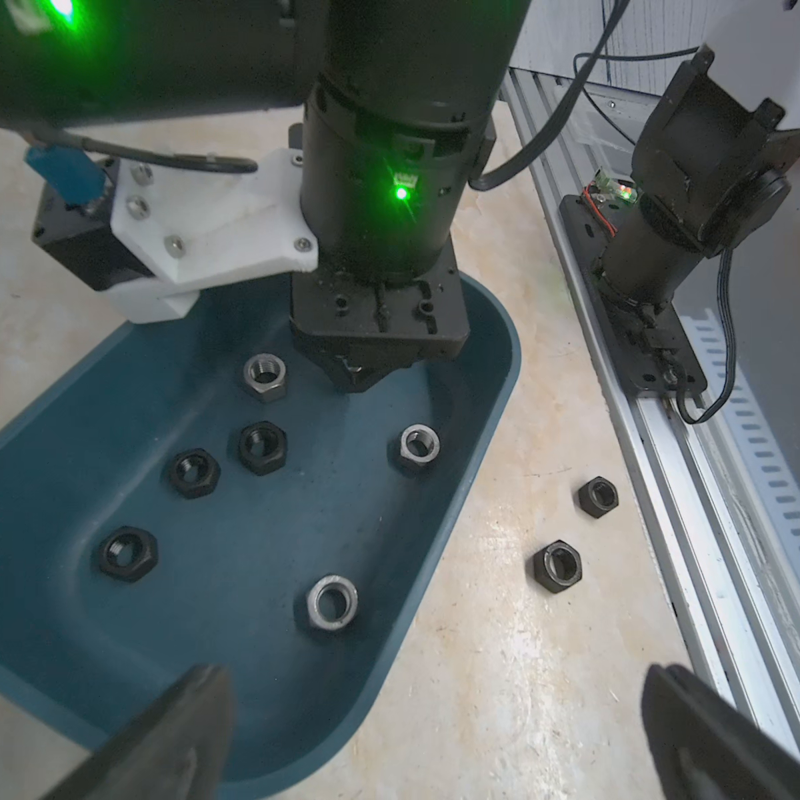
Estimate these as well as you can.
To keep clear of the silver nut at (264, 368), should the operator jog the gripper to the left or right, as seen in the camera image?
Answer: right
Could the gripper sweep through the whole right half of the photo and hit the black nut at (264, 443)?
Answer: no
Would packing the silver nut at (264, 368) away shrink the tally of items left of the gripper in the camera's view?
Answer: yes
